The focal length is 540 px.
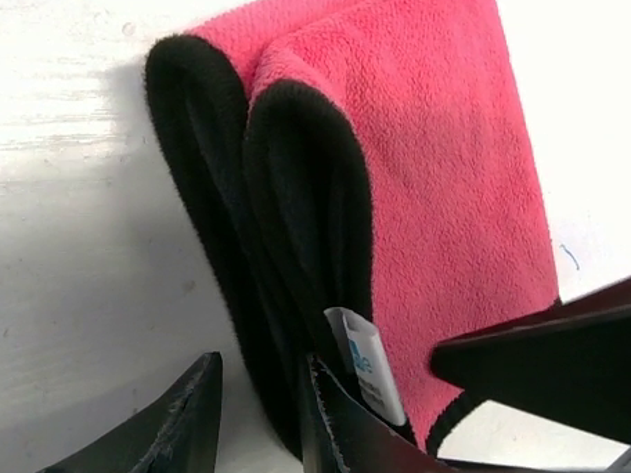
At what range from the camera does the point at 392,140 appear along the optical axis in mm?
169

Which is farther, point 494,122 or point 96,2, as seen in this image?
point 494,122

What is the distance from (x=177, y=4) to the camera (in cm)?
14.4

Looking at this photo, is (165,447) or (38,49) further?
(38,49)

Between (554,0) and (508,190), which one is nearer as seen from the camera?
(508,190)

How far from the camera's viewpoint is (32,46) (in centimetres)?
12.1

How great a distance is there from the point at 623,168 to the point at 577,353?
0.25m

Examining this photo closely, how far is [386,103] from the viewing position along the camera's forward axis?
164 mm

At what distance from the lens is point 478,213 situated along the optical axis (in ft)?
0.67

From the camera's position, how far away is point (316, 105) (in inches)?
4.75

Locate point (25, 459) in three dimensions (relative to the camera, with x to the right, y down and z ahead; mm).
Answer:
(-66, 51, 117)

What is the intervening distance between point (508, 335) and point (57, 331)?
10.6cm

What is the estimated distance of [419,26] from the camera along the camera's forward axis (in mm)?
173

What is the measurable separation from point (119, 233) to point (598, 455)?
0.993 ft

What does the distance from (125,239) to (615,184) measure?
0.29 m

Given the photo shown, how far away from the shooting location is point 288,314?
146mm

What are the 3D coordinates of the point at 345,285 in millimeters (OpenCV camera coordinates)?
(7, 12, 134)

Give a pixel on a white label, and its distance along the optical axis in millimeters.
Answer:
(374, 364), 132 millimeters
